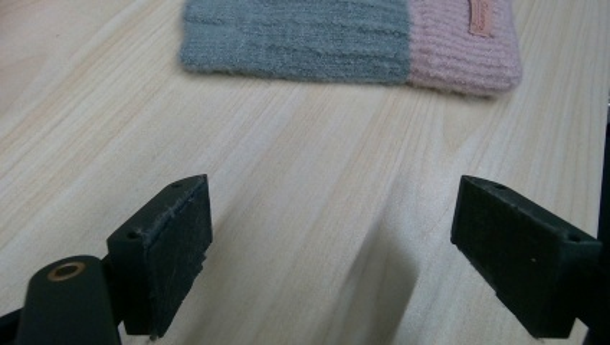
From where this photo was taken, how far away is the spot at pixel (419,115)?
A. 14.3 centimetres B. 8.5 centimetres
A.
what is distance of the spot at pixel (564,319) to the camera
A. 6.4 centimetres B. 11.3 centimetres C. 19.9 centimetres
A.
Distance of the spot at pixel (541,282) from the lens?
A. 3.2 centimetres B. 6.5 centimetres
B.
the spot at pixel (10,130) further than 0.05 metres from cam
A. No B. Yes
B.
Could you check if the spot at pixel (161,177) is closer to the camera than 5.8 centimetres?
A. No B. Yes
A.
